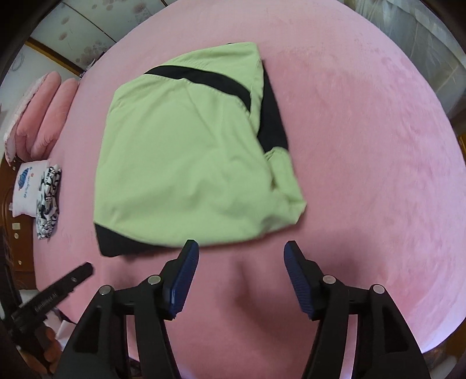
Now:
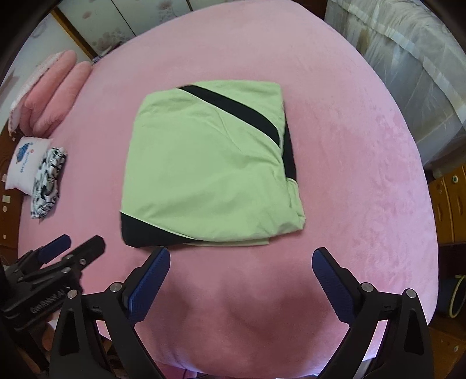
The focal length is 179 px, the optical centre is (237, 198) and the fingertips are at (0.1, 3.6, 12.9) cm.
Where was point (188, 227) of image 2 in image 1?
[150, 231]
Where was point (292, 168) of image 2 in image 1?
[279, 131]
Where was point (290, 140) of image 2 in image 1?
[275, 97]
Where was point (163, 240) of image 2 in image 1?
[130, 248]
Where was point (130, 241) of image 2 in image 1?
[107, 252]
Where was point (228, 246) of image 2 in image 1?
[203, 249]
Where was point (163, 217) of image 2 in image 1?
[126, 222]
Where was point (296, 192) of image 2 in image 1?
[285, 162]
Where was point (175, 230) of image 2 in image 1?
[138, 236]
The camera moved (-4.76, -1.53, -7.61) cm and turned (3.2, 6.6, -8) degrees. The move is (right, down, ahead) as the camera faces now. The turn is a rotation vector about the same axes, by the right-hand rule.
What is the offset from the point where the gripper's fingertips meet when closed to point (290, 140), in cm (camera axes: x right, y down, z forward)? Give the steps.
In image 1: (275, 97)
Lens distortion: too large to triangulate
Estimated depth: about 28.8 cm
Right of the camera: about 9.2 cm
Down from the camera: about -10.1 cm
From the fingertips = (right, down, depth) - fingertips = (9.2, -10.1, 28.8) - (0.1, 3.6, 12.9) = (9.1, -13.7, 15.9) cm
Between the fingers? no
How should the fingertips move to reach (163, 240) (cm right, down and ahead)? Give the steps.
In image 1: (130, 248)
Lens distortion: too large to triangulate
Estimated depth: about 27.1 cm
Right of the camera: about -12.1 cm
Down from the camera: about 6.9 cm
From the fingertips = (right, down, depth) - fingertips = (-12.1, 6.9, 27.1) - (0.1, 3.6, 12.9) = (-12.2, 3.3, 14.2) cm
Between the fingers? no
